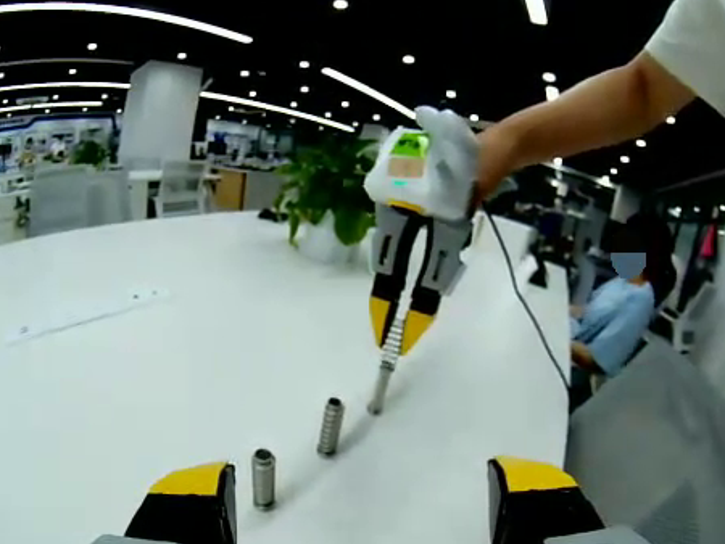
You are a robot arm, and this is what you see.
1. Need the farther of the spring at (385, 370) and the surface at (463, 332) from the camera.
surface at (463, 332)
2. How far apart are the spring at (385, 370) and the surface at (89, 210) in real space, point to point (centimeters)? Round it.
145
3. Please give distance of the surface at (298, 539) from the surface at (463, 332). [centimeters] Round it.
46
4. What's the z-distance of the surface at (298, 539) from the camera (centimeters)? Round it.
18
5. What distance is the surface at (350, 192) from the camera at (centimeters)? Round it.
72
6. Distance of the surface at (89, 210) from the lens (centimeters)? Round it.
108
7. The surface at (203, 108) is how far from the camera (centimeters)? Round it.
523
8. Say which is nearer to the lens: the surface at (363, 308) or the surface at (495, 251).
surface at (363, 308)
